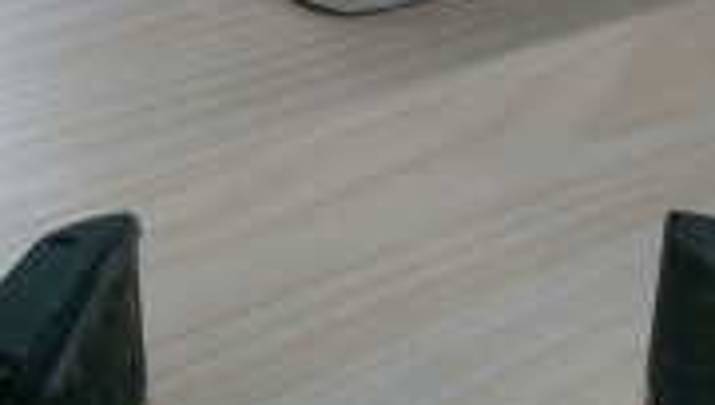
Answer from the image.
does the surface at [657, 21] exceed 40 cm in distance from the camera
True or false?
False
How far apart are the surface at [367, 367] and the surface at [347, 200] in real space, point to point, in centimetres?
4.5 cm
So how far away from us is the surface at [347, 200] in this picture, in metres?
Somewhere near 0.187 m.
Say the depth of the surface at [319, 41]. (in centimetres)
The camera is 23.6 cm from the surface at [319, 41].
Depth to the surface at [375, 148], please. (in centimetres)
It's roughly 20.2 cm from the lens.
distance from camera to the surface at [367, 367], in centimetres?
Looks like 15.4 cm.
